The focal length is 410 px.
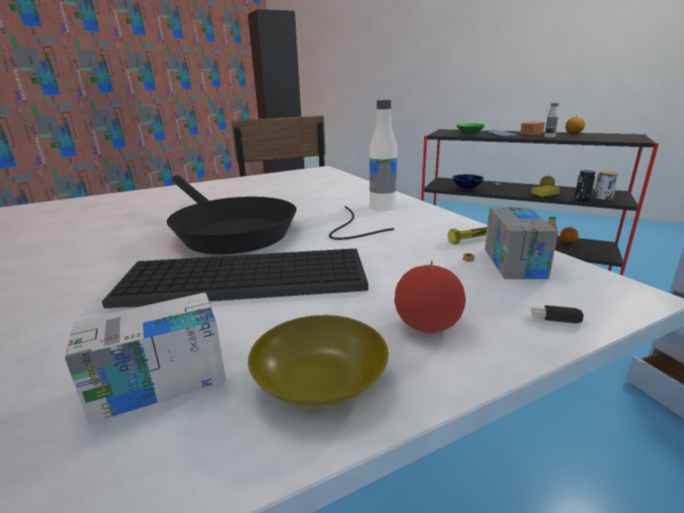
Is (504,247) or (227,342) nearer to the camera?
(227,342)

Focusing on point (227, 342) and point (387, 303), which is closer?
point (227, 342)

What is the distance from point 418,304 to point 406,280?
1.33 inches

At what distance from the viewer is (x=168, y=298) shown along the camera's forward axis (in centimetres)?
55.5

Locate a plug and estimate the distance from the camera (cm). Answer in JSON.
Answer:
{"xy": [558, 314], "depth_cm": 49.0}

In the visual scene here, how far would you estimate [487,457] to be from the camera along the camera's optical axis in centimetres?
118.2

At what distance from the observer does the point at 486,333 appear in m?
0.477

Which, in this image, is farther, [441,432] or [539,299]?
[539,299]

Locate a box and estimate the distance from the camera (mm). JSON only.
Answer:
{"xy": [520, 243], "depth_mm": 579}

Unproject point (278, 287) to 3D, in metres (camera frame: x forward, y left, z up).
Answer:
(0.567, 0.087, -0.043)

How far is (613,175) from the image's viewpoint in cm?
168.1

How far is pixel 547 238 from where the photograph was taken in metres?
0.574

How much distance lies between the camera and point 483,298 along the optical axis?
0.552 meters

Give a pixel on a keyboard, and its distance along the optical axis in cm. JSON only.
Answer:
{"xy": [240, 277], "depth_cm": 59.6}

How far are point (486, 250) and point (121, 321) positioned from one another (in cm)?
55.0

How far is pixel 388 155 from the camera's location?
0.873 meters

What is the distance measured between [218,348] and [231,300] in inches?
6.92

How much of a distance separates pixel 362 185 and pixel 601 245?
4.565ft

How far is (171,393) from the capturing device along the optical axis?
39.1 cm

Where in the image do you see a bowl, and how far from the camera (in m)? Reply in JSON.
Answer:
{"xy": [318, 360], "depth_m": 0.434}

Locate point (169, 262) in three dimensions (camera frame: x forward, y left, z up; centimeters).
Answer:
(64.7, 27.0, -1.0)
